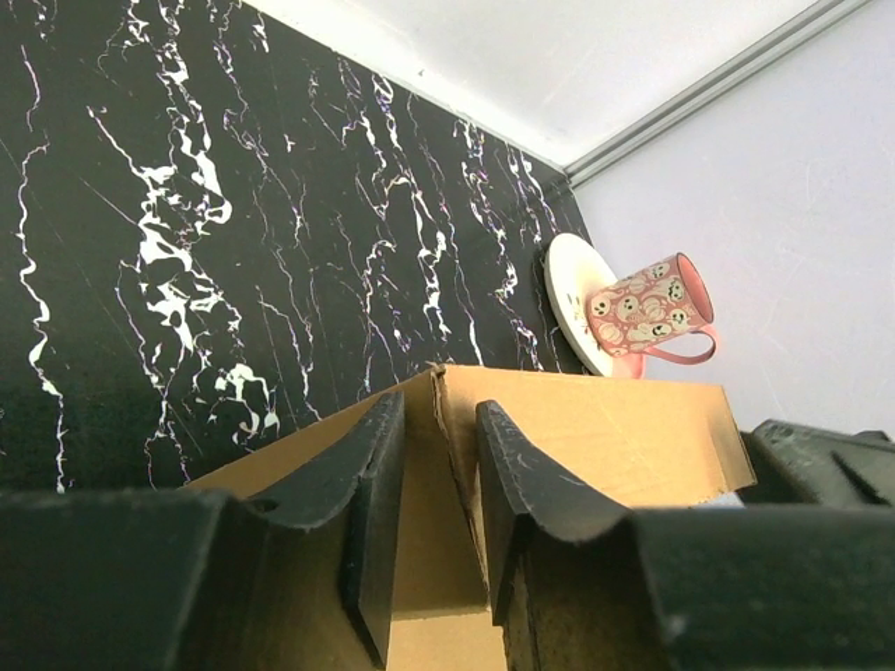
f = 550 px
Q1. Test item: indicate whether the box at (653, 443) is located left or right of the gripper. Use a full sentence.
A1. To reach the box at (653, 443), the hand has to go right.

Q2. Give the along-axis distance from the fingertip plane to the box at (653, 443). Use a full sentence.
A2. Along the tool axis, the box at (653, 443) sits beyond the tool tip by 34 mm.

